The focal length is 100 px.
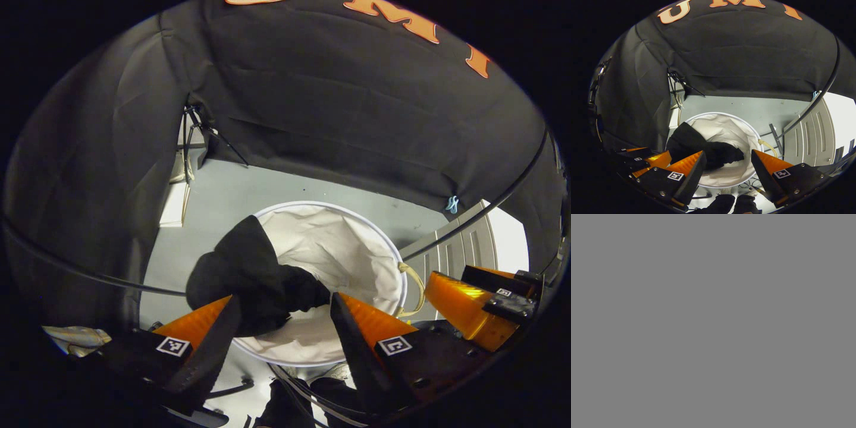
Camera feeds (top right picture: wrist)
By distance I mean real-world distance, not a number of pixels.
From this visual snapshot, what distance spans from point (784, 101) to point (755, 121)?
1.713 feet

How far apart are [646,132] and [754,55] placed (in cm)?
124.8

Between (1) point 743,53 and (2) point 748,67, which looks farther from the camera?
(2) point 748,67

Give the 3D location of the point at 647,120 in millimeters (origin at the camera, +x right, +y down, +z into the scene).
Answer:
(-659, 142, 764)

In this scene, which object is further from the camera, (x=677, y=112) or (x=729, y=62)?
(x=677, y=112)

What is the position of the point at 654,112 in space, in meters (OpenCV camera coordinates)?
(-0.616, 0.055, 0.844)

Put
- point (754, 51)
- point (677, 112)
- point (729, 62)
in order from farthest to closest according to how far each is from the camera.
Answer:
point (677, 112) > point (729, 62) > point (754, 51)

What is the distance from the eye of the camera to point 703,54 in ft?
2.343

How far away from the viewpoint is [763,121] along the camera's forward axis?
2.925 ft

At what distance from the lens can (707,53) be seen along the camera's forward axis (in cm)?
69.3

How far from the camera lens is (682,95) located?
1.194m

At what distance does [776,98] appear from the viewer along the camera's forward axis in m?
0.992

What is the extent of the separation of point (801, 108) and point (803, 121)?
27.57 inches

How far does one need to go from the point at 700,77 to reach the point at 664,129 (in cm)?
76.4

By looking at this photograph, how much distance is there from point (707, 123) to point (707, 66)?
661 mm

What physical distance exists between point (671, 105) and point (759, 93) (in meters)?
1.066

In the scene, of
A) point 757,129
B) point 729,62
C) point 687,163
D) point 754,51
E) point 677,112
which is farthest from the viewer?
point 677,112

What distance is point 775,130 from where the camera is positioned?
0.803 m

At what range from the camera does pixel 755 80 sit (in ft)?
2.884

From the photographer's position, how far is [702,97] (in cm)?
116.7

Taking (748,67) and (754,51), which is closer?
(754,51)

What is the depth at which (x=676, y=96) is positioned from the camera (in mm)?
1100

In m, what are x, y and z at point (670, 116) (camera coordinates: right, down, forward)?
(-0.515, 0.122, 1.051)
